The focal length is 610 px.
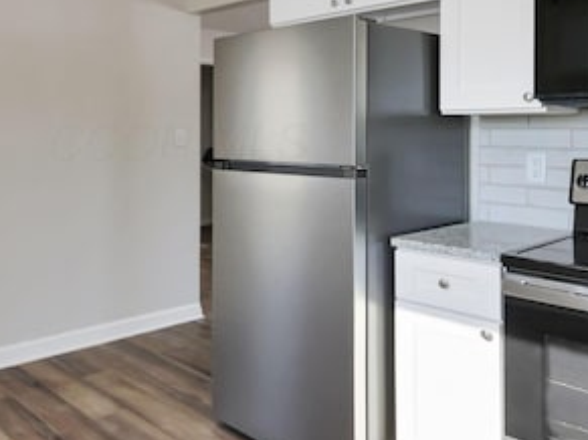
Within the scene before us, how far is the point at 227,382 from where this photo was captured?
270 cm

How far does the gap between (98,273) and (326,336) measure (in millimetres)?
1858

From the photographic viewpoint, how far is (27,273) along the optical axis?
10.8 feet

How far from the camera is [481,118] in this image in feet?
8.69

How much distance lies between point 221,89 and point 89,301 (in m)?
1.78

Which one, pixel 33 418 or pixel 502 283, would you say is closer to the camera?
pixel 502 283

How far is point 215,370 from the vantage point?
2.74 meters

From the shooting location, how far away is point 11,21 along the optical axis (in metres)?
3.04

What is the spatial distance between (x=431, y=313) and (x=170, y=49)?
8.23ft

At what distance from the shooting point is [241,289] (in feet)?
8.52

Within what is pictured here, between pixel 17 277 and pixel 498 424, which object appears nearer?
pixel 498 424

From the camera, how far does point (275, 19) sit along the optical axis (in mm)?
2871

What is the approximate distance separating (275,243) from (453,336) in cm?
69

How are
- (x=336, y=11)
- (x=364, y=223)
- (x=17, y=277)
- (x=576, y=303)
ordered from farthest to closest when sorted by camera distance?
(x=17, y=277)
(x=336, y=11)
(x=364, y=223)
(x=576, y=303)

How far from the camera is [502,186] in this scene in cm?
262

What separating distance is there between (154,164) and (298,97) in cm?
184

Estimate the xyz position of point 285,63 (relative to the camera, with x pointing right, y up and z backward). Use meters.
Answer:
(-0.04, 0.60, -2.31)

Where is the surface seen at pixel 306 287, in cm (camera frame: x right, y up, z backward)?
(3, -24, -236)

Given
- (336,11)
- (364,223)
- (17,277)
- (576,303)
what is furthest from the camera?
(17,277)

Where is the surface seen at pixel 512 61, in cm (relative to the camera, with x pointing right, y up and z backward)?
(72, 55, -221)

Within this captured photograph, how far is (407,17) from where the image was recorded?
2655 mm

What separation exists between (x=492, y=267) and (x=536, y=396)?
38 centimetres
